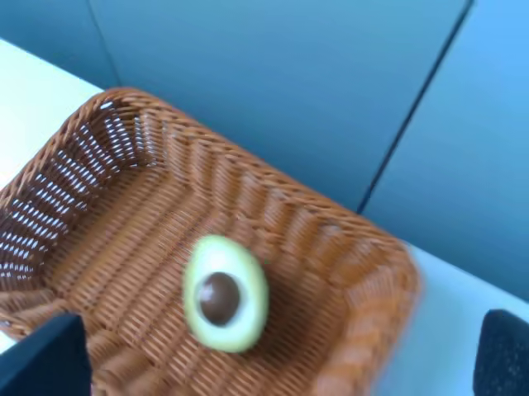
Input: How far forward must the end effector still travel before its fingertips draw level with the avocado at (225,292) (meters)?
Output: Roughly 0.21 m.
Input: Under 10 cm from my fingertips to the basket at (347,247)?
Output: No.
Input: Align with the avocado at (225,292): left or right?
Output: Left.
